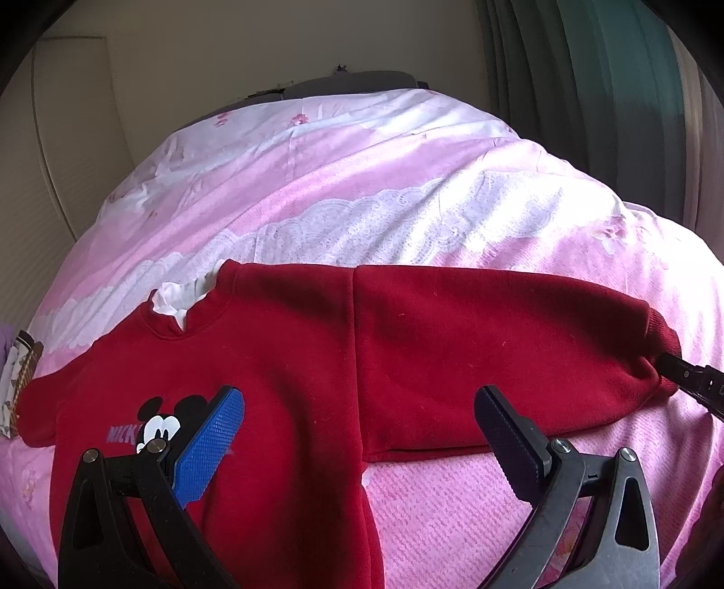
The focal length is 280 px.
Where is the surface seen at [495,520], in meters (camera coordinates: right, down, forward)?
(0.080, 0.125, 0.112)

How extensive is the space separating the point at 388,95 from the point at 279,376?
0.75 metres

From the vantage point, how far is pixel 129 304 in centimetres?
29.5

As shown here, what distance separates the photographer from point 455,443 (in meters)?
0.15

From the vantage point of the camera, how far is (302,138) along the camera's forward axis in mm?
441

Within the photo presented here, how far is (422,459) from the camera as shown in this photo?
0.497 feet

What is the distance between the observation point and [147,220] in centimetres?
45.7

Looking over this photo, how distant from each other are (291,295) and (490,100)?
92.14 inches

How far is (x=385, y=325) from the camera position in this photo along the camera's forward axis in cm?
20.2

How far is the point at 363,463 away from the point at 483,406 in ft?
0.27

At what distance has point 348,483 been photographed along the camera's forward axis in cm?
13.5

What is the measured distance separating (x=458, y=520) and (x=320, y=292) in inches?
7.71

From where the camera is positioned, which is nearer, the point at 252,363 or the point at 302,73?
the point at 252,363

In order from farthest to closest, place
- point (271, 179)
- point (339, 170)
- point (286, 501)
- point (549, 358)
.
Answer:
point (271, 179), point (339, 170), point (549, 358), point (286, 501)

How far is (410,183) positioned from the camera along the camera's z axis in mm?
315

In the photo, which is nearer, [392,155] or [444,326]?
[444,326]

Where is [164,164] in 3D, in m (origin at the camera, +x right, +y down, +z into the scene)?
(-0.544, -0.398, 0.563)
